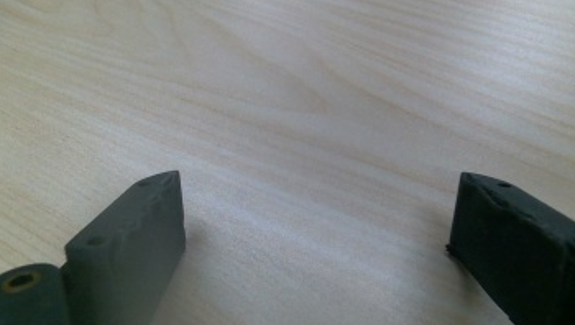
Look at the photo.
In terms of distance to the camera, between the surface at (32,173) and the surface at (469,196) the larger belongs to the surface at (32,173).
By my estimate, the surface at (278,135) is 0.12 metres from the camera.
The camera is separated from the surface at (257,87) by 0.13 metres.
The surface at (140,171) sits 0.11 metres from the camera.
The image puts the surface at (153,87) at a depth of 0.13 metres.
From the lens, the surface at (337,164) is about 0.12 metres away.
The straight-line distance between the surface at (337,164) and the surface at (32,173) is 0.10 metres.
